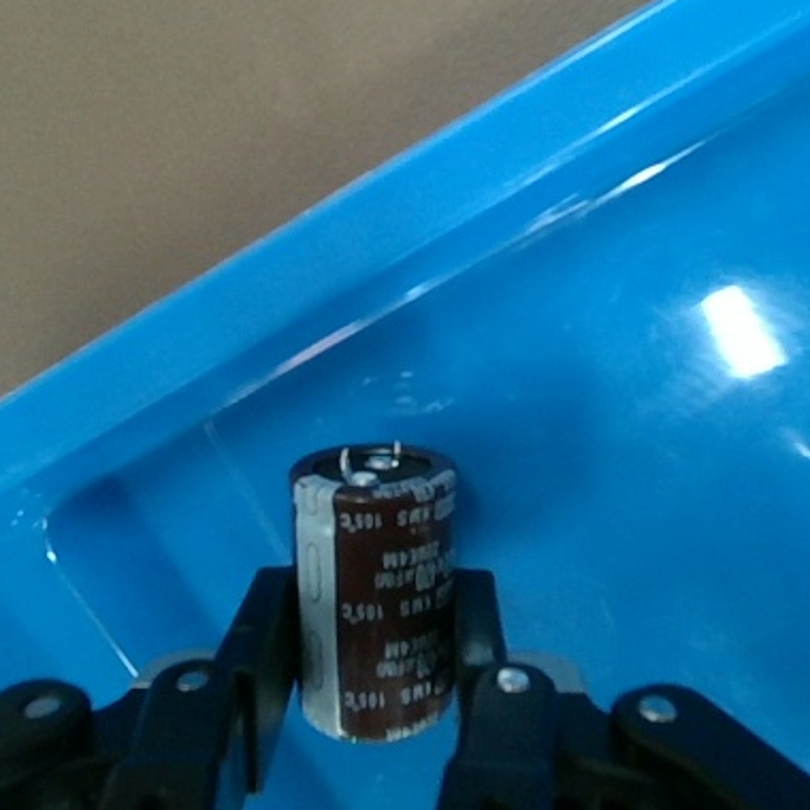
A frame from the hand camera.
Tip to tip, the electrolytic capacitor at [376, 561] measures about 5 centimeters.
The physical width of the electrolytic capacitor at [376, 561] comes out to 3 centimeters.
The segment joining the electrolytic capacitor at [376, 561] and the tray at [759, 457] has a length of 8 centimeters.
